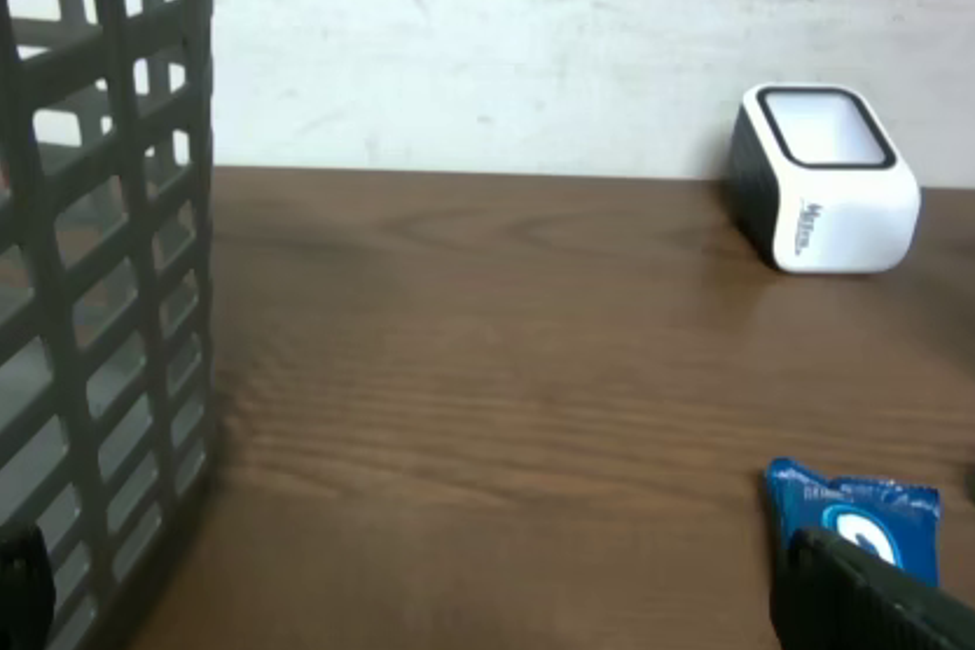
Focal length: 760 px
1. whats the distance gripper tips -> the blue Oreo pack at (877, 510)
Measure in inches. Number only.
10.4
